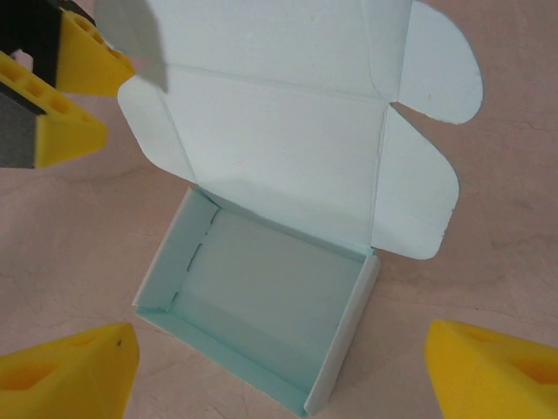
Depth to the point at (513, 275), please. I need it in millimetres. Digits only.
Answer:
218
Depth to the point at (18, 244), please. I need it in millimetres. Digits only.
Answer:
379
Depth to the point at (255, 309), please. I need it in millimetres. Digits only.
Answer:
267
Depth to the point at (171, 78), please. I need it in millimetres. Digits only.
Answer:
185
